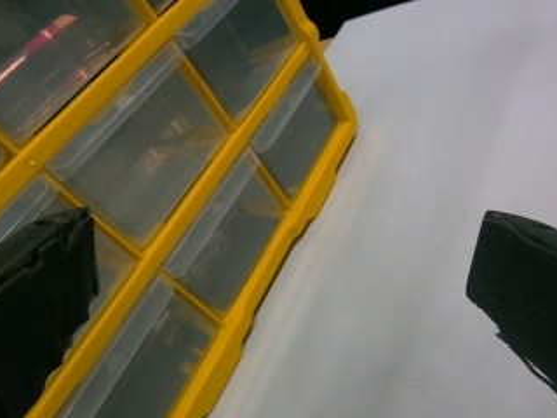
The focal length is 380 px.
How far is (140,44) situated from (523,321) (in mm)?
233

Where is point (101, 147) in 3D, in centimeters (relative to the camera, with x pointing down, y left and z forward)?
(-3.6, 10.4, 21.4)

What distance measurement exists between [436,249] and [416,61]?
27.0 cm

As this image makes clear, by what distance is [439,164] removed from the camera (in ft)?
1.10

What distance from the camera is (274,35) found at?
32.1 centimetres

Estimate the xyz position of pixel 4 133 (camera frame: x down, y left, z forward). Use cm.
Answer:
(-3.9, 13.9, 18.0)

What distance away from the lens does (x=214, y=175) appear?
0.910 ft

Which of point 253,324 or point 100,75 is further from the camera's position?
point 253,324

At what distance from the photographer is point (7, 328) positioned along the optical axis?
5.8cm

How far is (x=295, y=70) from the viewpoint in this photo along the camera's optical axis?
338mm

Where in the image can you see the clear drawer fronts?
(141,166)

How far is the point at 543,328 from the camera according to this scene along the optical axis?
0.08m

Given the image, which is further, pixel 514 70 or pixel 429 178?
pixel 514 70

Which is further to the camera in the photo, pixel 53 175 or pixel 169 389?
pixel 169 389

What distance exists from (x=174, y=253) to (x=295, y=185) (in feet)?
0.47

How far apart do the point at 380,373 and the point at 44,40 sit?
27.8 centimetres

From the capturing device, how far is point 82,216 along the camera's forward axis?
0.267ft

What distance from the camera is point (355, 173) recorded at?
380 mm
